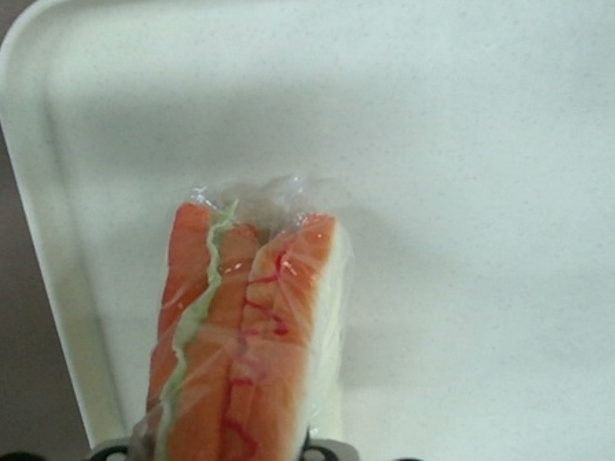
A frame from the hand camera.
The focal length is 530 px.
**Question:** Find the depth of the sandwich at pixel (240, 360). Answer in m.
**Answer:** 0.119 m

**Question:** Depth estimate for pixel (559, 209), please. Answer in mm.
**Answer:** 188 mm

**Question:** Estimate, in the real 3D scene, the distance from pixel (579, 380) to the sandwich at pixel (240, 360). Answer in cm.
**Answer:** 15.4 cm

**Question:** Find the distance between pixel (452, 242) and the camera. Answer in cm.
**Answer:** 19.2 cm

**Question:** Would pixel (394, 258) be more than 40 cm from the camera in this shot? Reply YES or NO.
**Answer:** NO

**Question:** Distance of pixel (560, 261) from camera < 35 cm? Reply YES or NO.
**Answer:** YES

